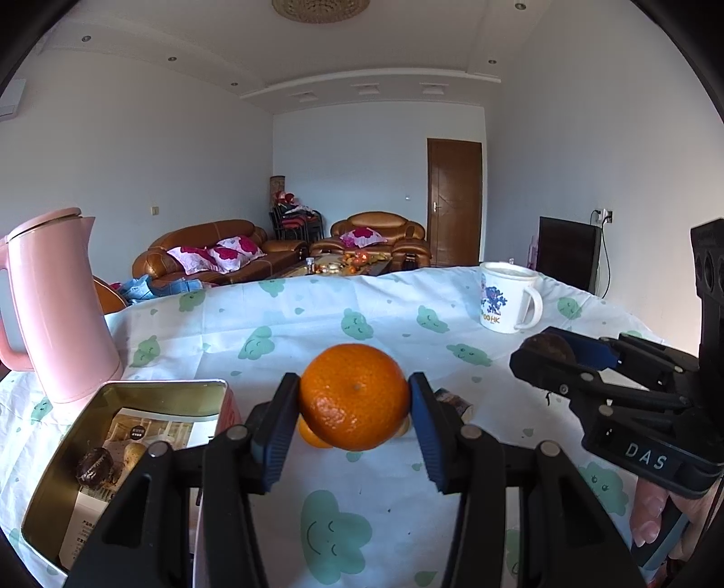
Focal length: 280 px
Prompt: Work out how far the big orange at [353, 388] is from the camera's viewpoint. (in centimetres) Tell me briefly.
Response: From the lens, the big orange at [353, 388] is about 10cm away.

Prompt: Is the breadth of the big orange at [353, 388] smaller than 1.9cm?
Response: No

